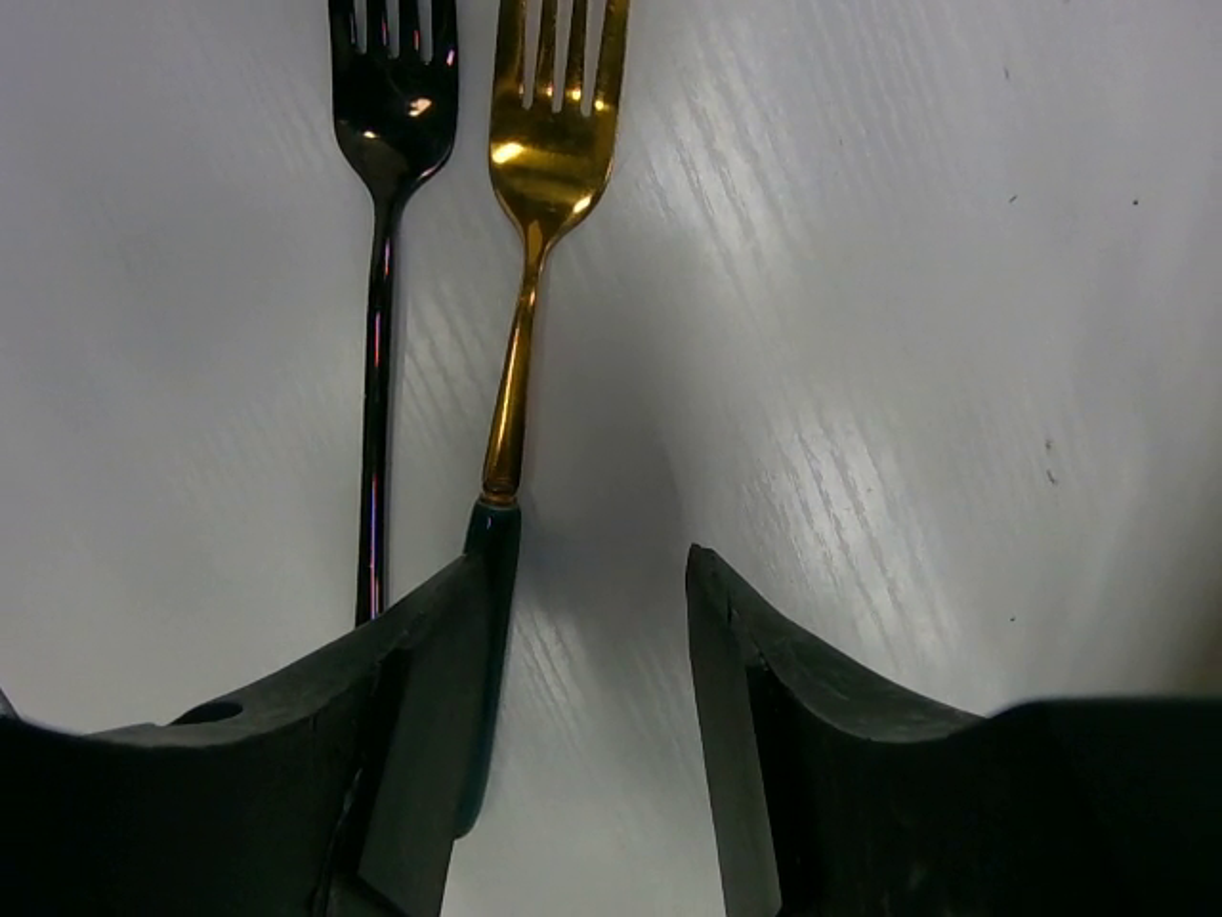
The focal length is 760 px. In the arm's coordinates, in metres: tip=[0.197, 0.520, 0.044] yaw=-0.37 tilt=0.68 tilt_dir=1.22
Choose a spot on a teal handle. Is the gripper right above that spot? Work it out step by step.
Teal handle: at (493, 530)
Going straight down, the gripper lands at: (591, 543)
Gap right in the image ~ -0.020 m
Gap up in the image ~ 0.004 m
Image right, in the arm's axes = (cos(yaw), sin(yaw)) = (cos(-0.37), sin(-0.37)) = (0.932, -0.362)
Image up, in the arm's axes = (-sin(yaw), cos(yaw)) = (0.362, 0.932)
Move = gap right * image right + gap up * image up = -0.020 * (0.932, -0.362) + 0.004 * (0.362, 0.932) = (-0.017, 0.011) m
Target = tip + move = (0.197, 0.520) + (-0.017, 0.011) = (0.180, 0.531) m
Distance to move = sqrt((-0.017)**2 + 0.011**2) = 0.02025 m
Lined up (within 0.02 m)? 0.02025 >= 0.02, so no
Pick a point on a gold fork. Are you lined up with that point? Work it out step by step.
Gold fork: at (548, 144)
Going straight down, the gripper lands at: (591, 543)
Gap right in the image ~ -0.006 m
Gap up in the image ~ 0.078 m
Image right, in the arm's axes = (cos(yaw), sin(yaw)) = (cos(-0.37), sin(-0.37)) = (0.932, -0.362)
Image up, in the arm's axes = (-sin(yaw), cos(yaw)) = (0.362, 0.932)
Move = gap right * image right + gap up * image up = -0.006 * (0.932, -0.362) + 0.078 * (0.362, 0.932) = (0.023, 0.075) m
Target = tip + move = (0.197, 0.520) + (0.023, 0.075) = (0.220, 0.595) m
Distance to move = sqrt(0.023**2 + 0.075**2) = 0.078 m
Lined up (within 0.02 m)? 0.078 >= 0.02, so no
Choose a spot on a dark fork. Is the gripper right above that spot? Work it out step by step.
Dark fork: at (396, 100)
Going straight down, the gripper lands at: (591, 543)
Gap right in the image ~ -0.034 m
Gap up in the image ~ 0.087 m
Image right, in the arm's axes = (cos(yaw), sin(yaw)) = (cos(-0.37), sin(-0.37)) = (0.932, -0.362)
Image up, in the arm's axes = (-sin(yaw), cos(yaw)) = (0.362, 0.932)
Move = gap right * image right + gap up * image up = -0.034 * (0.932, -0.362) + 0.087 * (0.362, 0.932) = (0.000, 0.093) m
Target = tip + move = (0.197, 0.520) + (0.000, 0.093) = (0.197, 0.613) m
Distance to move = sqrt(0.000**2 + 0.093**2) = 0.093 m
Lined up (within 0.02 m)? 0.093 >= 0.02, so no
